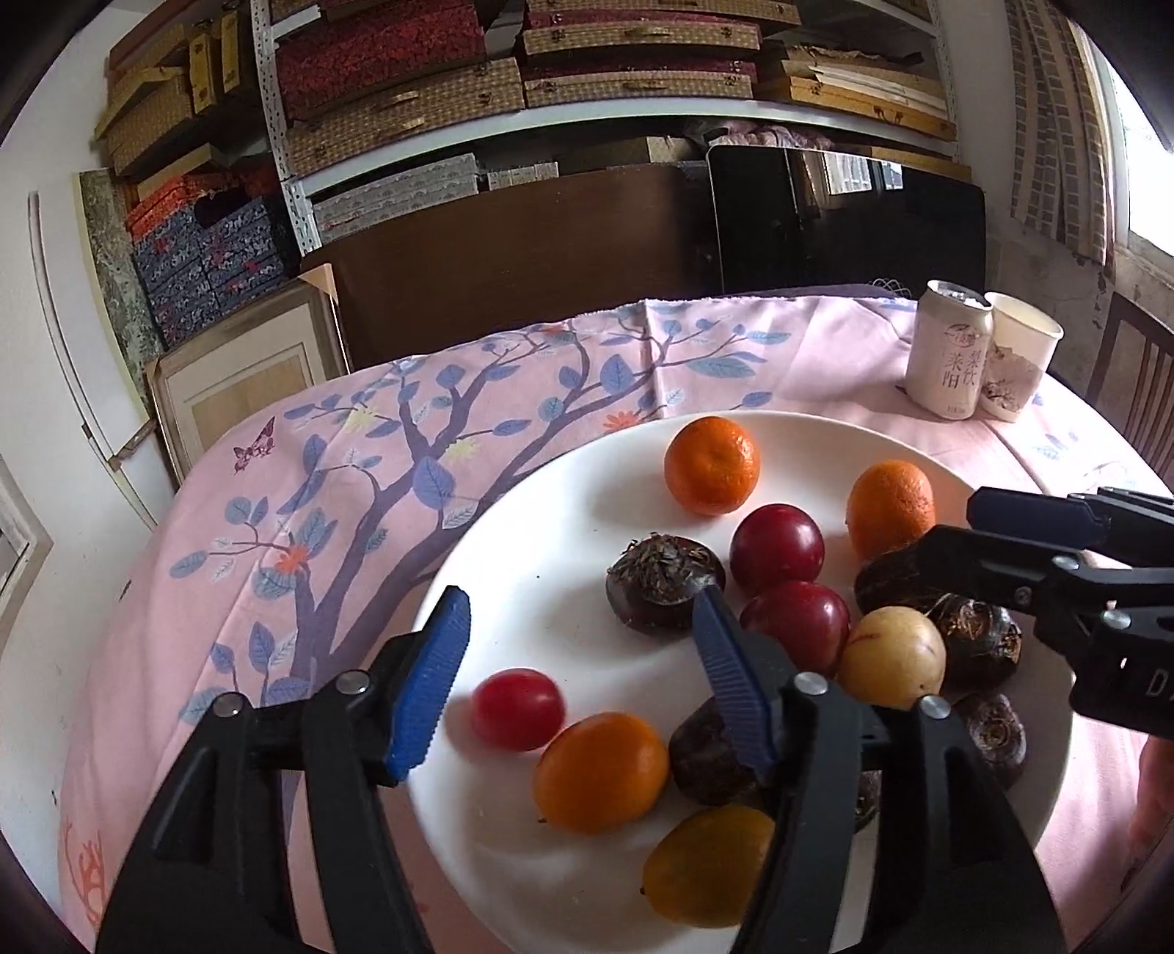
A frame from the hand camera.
<question>More than 1.8 cm wide: is that true of the big orange at (711, 461)? (Y/N)</question>
<answer>Y.</answer>
